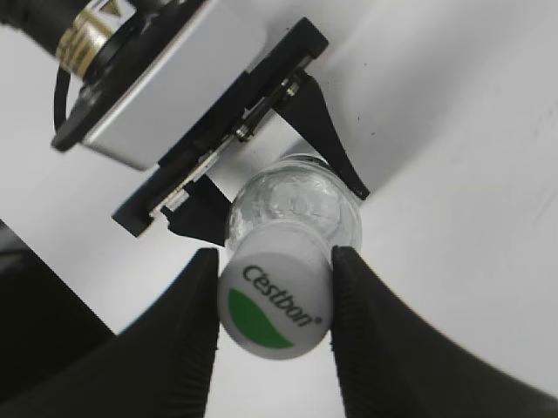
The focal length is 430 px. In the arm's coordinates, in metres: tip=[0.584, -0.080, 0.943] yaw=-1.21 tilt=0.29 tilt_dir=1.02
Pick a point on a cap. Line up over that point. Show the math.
Cap: at (275, 305)
Where the gripper would land: (276, 282)
Gap right in the picture ~ 0.001 m
Gap up in the picture ~ 0.001 m
Picture right, in the arm's axes = (cos(yaw), sin(yaw)) = (cos(-1.21), sin(-1.21)) = (0.353, -0.936)
Picture up, in the arm's axes = (-sin(yaw), cos(yaw)) = (0.936, 0.353)
Move = gap right * picture right + gap up * picture up = 0.001 * (0.353, -0.936) + 0.001 * (0.936, 0.353) = (0.001, -0.001) m
Goal = tip + move = (0.584, -0.080) + (0.001, -0.001) = (0.585, -0.081) m
Length of the move = sqrt(0.001**2 + (-0.001)**2) = 0.001 m
Lined up before the move (within 0.02 m)? 0.001 < 0.02, so yes
